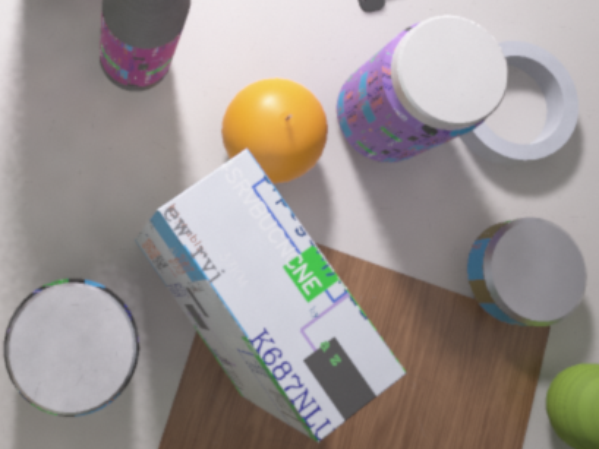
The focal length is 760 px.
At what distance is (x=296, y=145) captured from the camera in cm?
55.9

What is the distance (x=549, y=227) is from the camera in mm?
646

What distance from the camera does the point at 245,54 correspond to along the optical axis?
63.1cm

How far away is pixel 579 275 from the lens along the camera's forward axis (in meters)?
0.648

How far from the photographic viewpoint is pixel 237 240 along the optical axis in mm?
408
